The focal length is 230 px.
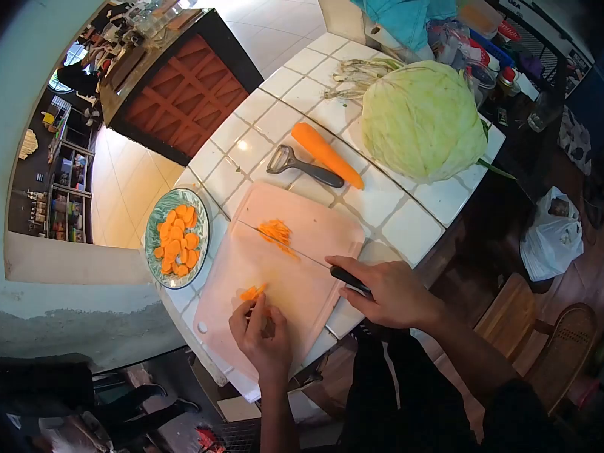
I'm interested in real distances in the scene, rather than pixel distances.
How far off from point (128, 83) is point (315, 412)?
2.226 meters

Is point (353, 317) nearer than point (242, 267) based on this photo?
Yes

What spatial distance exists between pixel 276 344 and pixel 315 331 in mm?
69

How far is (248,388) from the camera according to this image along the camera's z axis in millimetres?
370

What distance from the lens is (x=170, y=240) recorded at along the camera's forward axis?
1.493 feet

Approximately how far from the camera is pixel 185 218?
456 millimetres

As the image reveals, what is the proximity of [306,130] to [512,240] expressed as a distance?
38.05 inches

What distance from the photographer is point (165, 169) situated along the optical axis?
1867 millimetres

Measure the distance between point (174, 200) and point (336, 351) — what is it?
119.0 cm

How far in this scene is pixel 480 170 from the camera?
31.4 cm

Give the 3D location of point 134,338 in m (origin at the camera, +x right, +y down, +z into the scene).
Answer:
(-0.591, 0.392, 0.590)

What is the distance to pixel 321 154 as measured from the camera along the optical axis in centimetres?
37.8

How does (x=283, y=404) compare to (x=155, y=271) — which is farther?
(x=155, y=271)

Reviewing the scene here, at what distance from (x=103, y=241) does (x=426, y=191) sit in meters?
3.003

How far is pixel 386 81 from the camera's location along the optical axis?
261 millimetres

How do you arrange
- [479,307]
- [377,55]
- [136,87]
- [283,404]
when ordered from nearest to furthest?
[283,404], [377,55], [136,87], [479,307]

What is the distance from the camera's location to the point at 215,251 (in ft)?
1.412

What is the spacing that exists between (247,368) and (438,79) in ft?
1.840

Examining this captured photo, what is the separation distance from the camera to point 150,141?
39.61 inches

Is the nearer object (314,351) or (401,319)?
(401,319)

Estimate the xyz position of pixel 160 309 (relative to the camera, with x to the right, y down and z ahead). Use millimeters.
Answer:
(-445, 258, 596)

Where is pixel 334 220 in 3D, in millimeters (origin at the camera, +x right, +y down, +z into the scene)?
(52, -10, 370)

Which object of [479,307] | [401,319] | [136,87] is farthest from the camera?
[479,307]
